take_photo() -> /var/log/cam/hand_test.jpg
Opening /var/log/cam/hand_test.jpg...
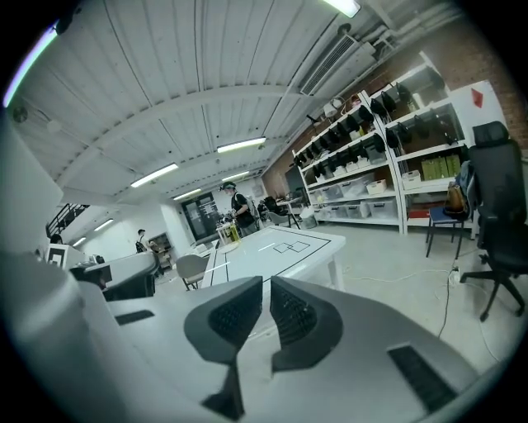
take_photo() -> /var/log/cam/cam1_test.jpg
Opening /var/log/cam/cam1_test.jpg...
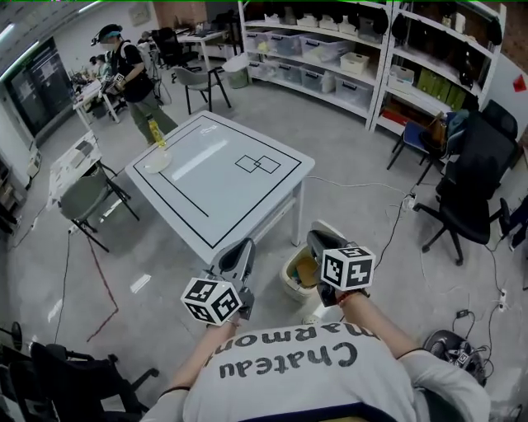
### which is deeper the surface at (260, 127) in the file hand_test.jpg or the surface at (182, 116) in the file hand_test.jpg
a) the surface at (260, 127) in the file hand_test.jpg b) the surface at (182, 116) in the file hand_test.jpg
a

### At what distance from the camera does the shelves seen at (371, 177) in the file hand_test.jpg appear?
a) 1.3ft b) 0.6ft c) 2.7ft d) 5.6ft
d

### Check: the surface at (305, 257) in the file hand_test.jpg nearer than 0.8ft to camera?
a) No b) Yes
a

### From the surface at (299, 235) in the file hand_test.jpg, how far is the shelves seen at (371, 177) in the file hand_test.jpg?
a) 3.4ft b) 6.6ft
b

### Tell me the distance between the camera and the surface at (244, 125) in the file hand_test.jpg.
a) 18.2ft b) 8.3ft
b

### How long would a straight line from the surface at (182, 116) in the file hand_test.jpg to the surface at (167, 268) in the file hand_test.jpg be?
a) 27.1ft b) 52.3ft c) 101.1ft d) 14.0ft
d

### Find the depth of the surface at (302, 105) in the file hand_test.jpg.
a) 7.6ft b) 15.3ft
a

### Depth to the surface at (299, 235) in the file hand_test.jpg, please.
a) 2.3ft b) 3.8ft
a

